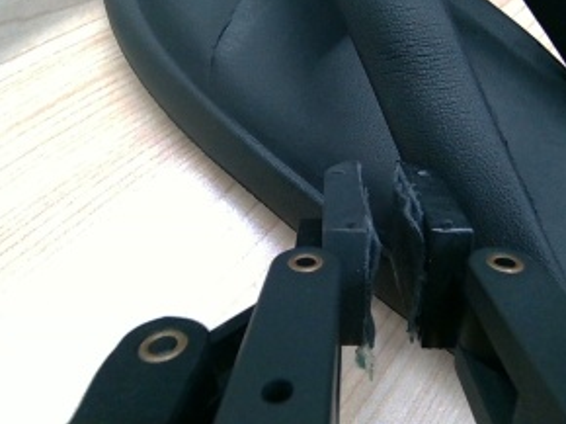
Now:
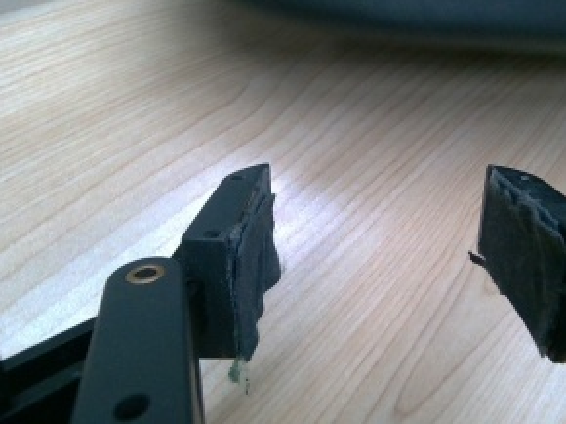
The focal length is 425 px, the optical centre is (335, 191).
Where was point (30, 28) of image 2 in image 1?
out of view
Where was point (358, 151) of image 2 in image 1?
hidden
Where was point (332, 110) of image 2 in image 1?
hidden
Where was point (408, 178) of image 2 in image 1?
hidden
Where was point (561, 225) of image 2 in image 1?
on the gripper
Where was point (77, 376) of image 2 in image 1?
on the gripper
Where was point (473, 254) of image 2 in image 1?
hidden
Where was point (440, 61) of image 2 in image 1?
hidden
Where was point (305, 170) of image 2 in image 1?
hidden
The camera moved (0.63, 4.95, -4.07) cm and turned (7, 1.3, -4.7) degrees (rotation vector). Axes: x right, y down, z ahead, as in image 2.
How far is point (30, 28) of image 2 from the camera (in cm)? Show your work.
In image 1: out of view, so can't triangulate
Depth ≈ 16.8 cm
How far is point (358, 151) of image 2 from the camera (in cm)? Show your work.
In image 1: hidden, so can't triangulate
Depth ≈ 18.0 cm
